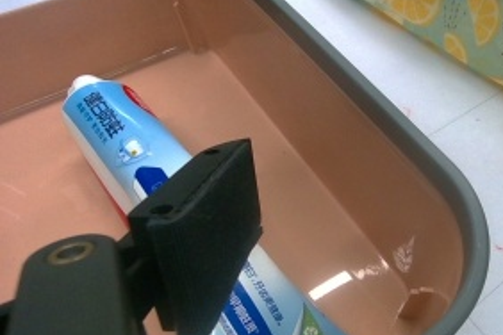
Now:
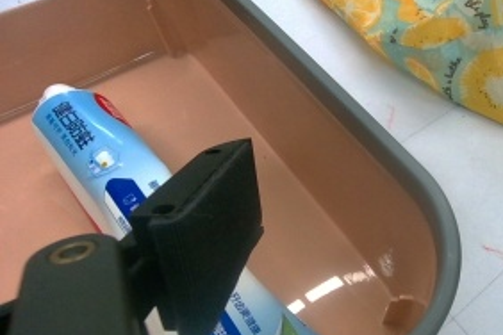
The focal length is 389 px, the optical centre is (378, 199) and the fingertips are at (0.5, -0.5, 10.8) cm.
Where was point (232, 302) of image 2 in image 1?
[256, 289]
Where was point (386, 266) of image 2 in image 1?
[401, 261]
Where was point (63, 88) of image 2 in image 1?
[91, 79]
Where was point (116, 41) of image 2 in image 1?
[141, 36]
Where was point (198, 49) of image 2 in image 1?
[220, 46]
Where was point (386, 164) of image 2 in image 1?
[413, 158]
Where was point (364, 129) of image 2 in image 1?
[392, 122]
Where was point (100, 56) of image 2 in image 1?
[124, 50]
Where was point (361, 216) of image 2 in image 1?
[380, 210]
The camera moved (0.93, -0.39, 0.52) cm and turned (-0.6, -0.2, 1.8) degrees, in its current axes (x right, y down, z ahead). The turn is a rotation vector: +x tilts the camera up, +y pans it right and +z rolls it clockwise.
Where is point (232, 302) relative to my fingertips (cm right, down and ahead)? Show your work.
Same point in image 1: (256, 289)
Lens distortion: small
With the camera's turn undone = (256, 289) rotated by (0.6, 0.2, -1.8) degrees = (261, 288)
Shift in x = 261 - 232 = 29 px
Pixels from centre = 261 - 378 = -117 px
Depth = (focal length * move right - pixels from centre * move ahead) / shift = (389 * 0.93 - (-117) * 0.52) / 29 = (361.77 - (-60.84)) / 29 = 422.61 / 29 = 14.6 cm
Right of the camera = (x - centre x) * depth / focal length = (232 - 378) * 14.6 / 389 = -5.5 cm
Down from the camera = (y - centre y) * depth / focal length = (302 - 199) * 14.6 / 389 = 3.9 cm
From the fingertips = (right, down, depth) - fingertips = (-5.5, 3.9, 14.6) - (0.5, -0.5, 10.8) = (-6.0, 4.4, 3.8) cm
Between the fingers? no
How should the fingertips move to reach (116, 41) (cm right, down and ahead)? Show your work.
Same point in image 1: (141, 36)
Lens distortion: small
With the camera's turn undone = (141, 36) rotated by (0.6, 0.2, -1.8) degrees = (137, 39)
Shift in x = 137 - 116 = 21 px
Pixels from centre = 137 - 378 = -241 px
Depth = (focal length * move right - pixels from centre * move ahead) / shift = (389 * 0.93 - (-241) * 0.52) / 21 = (361.77 - (-125.32)) / 21 = 487.09 / 21 = 23.2 cm
Right of the camera ≈ -15.8 cm
Down from the camera ≈ -9.6 cm
From the fingertips = (right, down, depth) - fingertips = (-15.8, -9.6, 23.2) - (0.5, -0.5, 10.8) = (-16.3, -9.1, 12.4) cm
Between the fingers? no
